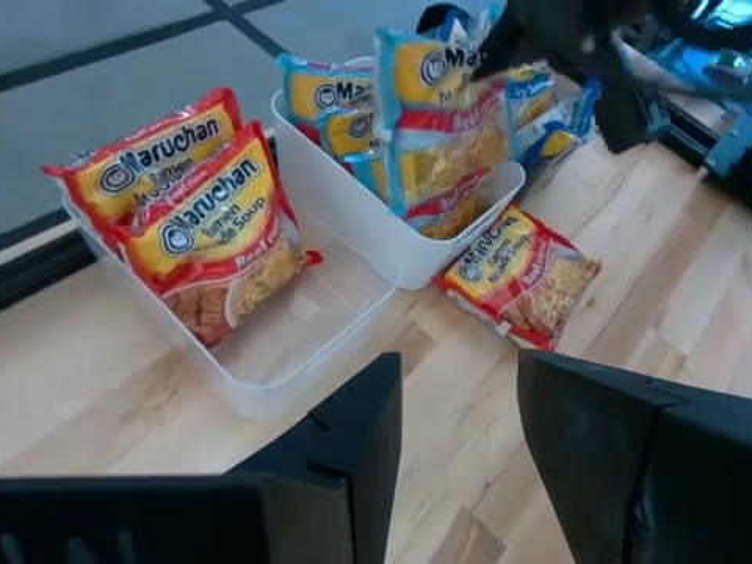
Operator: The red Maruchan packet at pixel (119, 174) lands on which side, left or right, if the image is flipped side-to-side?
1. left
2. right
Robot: 2
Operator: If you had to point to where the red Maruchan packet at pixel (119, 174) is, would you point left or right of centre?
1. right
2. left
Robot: 2
